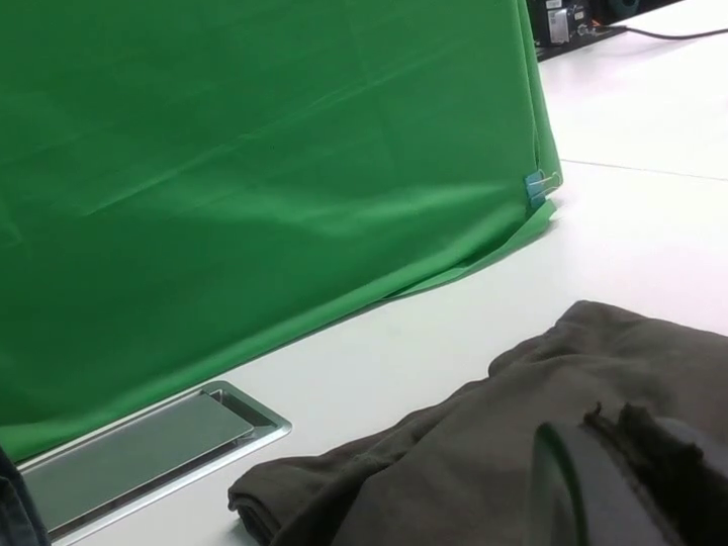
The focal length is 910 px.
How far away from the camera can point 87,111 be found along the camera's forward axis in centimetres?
65.6

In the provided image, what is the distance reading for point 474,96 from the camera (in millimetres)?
879

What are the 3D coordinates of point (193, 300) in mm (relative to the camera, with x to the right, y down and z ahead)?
(-138, 23, 735)

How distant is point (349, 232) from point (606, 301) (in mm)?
221

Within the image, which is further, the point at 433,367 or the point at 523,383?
the point at 433,367

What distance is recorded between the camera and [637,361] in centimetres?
61.1

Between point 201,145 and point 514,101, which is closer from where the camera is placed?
point 201,145

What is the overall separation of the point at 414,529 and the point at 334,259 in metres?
0.38

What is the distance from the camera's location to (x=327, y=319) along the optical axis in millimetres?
803

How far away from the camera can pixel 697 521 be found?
99mm

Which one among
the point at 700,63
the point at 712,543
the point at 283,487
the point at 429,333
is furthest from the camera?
the point at 700,63

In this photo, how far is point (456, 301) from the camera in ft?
2.68

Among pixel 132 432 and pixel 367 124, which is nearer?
pixel 132 432

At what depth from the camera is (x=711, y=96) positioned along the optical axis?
1347 millimetres

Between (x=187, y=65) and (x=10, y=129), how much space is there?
14.6cm

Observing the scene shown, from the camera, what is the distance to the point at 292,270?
78.5cm

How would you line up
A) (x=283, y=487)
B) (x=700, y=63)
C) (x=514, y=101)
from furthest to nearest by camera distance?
(x=700, y=63)
(x=514, y=101)
(x=283, y=487)

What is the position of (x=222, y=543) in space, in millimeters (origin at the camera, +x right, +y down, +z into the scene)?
(-84, 162, 542)

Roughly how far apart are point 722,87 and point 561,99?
9.07 inches

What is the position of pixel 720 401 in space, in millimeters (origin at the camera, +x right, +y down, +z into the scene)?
(202, 74, 552)

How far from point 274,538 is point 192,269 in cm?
28.7

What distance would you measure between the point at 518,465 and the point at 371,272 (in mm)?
372

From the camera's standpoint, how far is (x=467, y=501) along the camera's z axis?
0.47m
